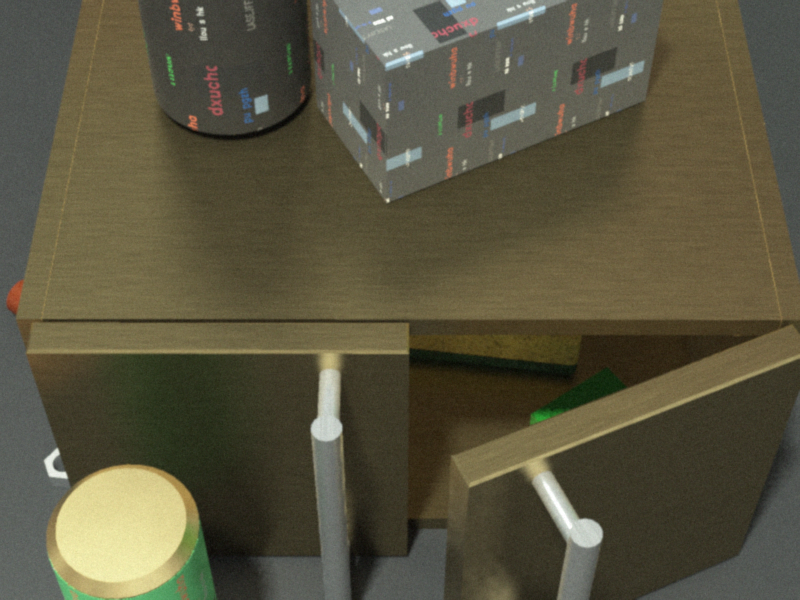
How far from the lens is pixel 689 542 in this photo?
61.1cm

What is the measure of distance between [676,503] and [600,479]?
60 millimetres

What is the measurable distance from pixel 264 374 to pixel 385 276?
0.058 m

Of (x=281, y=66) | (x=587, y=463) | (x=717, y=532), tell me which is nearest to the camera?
(x=587, y=463)

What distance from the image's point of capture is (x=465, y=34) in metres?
0.525

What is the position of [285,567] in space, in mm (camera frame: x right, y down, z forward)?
(-51, 118, 645)

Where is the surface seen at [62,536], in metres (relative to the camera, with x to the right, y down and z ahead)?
(-0.116, 0.081, 0.503)

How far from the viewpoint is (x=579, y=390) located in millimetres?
676

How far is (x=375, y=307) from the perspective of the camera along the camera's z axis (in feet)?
1.770

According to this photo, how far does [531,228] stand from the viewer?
564mm

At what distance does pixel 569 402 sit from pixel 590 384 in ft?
0.048

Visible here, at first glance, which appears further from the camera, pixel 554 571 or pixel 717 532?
pixel 717 532

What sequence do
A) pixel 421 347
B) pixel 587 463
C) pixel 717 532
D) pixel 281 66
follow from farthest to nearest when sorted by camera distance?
pixel 421 347 → pixel 717 532 → pixel 281 66 → pixel 587 463

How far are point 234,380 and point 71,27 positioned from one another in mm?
402

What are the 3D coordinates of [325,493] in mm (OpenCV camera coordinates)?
(-27, 71, 536)

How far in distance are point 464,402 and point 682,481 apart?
0.491ft

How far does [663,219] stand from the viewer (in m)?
0.567

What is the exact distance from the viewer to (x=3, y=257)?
75.6cm

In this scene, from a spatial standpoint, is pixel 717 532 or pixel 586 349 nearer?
pixel 717 532

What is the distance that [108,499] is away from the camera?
0.512 meters

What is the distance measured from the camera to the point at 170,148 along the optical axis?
591mm

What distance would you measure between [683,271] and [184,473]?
0.704 ft

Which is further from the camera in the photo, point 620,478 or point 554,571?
point 554,571
